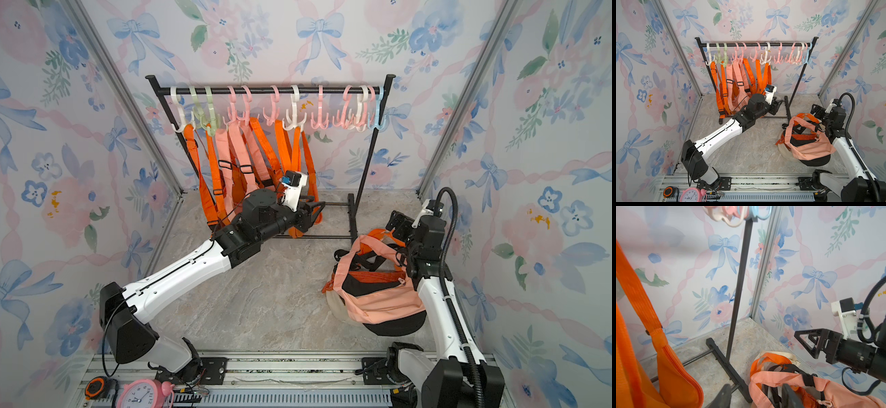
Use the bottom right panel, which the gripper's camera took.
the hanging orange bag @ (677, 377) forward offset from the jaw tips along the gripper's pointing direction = 0.144 m
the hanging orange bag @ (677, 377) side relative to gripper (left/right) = left
